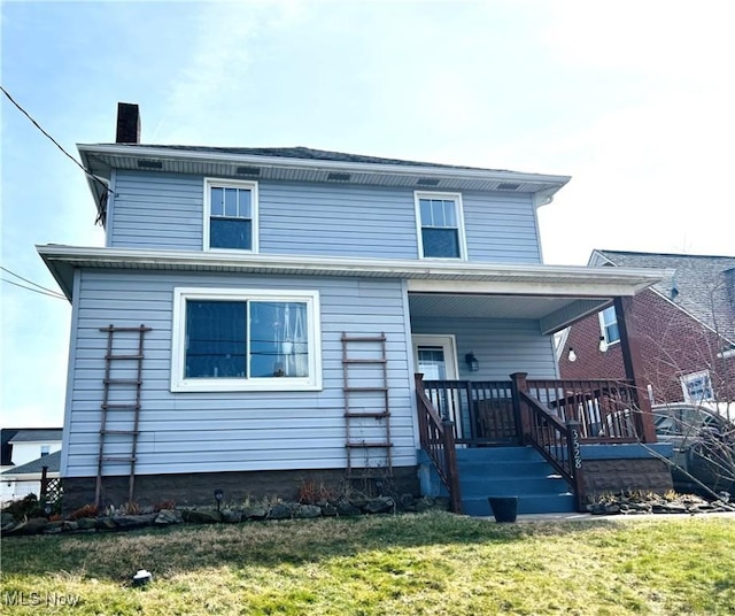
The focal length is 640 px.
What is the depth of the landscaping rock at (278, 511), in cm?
729.1
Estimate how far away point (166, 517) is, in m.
7.01
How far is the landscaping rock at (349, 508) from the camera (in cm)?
741.0
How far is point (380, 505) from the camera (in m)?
7.51
